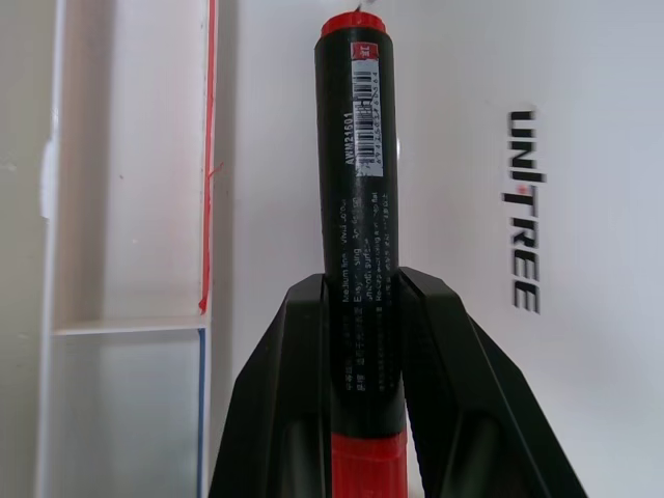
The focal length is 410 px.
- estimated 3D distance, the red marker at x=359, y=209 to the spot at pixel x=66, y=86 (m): 0.093
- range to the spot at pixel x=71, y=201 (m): 0.114
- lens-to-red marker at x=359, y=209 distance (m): 0.088
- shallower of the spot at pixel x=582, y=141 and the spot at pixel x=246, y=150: spot at pixel x=582, y=141
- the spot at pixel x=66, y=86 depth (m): 0.115
